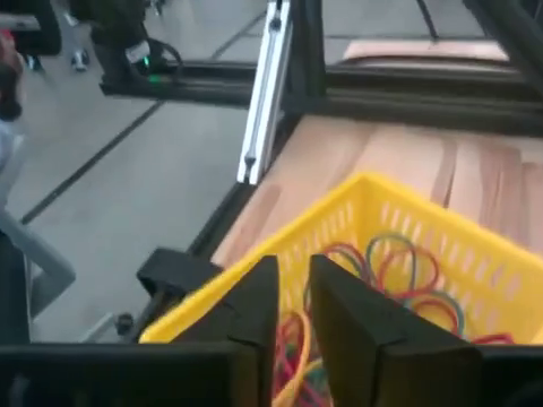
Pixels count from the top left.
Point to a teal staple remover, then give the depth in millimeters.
This image doesn't seem to have a teal staple remover in it.
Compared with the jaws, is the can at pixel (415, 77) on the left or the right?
This photo doesn't show any can.
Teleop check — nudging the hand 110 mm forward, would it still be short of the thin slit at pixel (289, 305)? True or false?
False.
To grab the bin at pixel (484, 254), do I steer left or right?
Confirmed: right.
